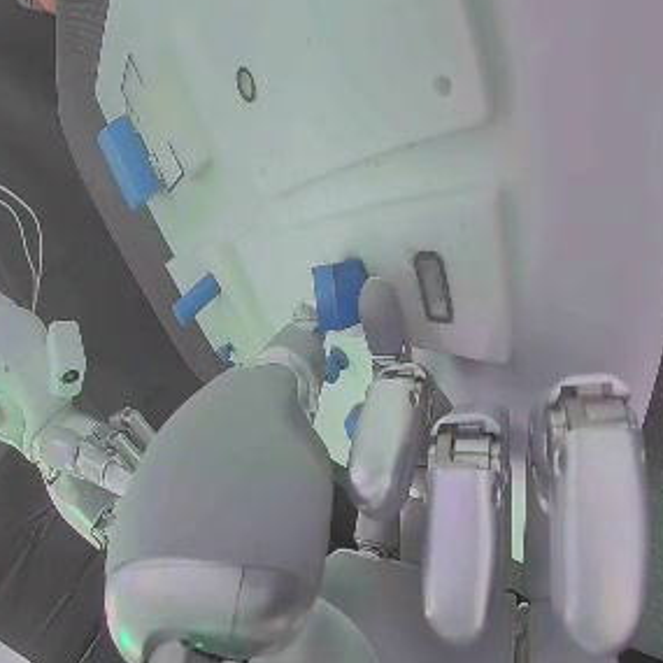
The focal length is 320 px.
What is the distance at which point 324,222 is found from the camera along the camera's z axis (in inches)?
5.21

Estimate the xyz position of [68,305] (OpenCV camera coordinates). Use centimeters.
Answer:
(-85.6, -9.0, 83.2)

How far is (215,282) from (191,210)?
4.9 cm

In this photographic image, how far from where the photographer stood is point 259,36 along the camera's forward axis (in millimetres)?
97

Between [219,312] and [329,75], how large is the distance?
209mm

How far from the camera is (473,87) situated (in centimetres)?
6.6

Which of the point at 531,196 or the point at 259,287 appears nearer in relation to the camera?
the point at 531,196

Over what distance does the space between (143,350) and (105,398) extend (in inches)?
7.43

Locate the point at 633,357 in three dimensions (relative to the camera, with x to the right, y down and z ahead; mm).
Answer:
(94, 3, 70)

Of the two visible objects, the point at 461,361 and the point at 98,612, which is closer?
the point at 461,361

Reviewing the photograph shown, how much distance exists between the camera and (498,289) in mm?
90

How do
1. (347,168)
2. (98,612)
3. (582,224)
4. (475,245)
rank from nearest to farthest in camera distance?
(582,224) < (475,245) < (347,168) < (98,612)

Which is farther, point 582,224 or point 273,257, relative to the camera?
point 273,257

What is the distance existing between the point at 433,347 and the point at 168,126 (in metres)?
0.164

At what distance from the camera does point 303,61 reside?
0.093 metres

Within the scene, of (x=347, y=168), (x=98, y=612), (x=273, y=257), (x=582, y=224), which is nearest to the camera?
(x=582, y=224)

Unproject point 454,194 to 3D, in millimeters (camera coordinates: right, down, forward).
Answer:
(37, -34, 89)

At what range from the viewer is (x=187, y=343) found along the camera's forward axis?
1.851 ft

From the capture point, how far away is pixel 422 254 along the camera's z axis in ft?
0.340

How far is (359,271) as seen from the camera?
0.412 ft

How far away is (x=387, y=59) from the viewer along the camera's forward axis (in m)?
0.076

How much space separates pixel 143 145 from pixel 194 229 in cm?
7.0
